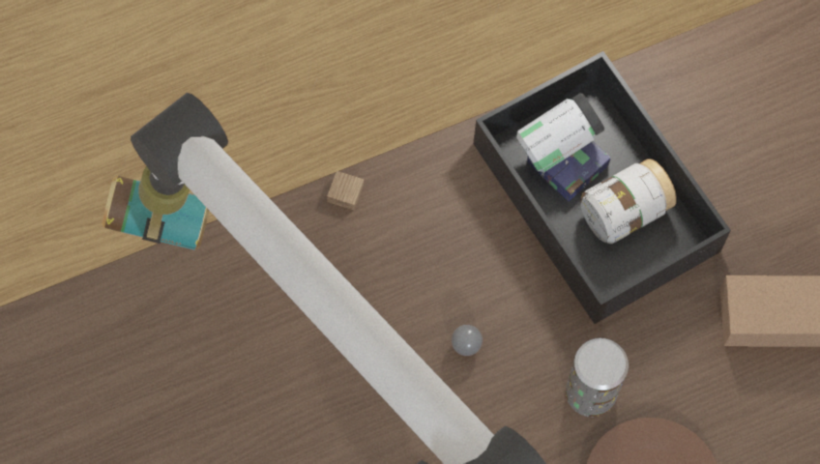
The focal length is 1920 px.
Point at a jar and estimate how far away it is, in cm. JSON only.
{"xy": [628, 201], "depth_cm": 247.6}
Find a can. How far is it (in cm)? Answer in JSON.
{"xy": [136, 214], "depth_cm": 231.7}
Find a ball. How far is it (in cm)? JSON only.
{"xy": [466, 340], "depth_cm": 244.1}
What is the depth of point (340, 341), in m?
1.958
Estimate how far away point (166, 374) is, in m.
2.455
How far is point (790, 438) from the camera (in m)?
2.442
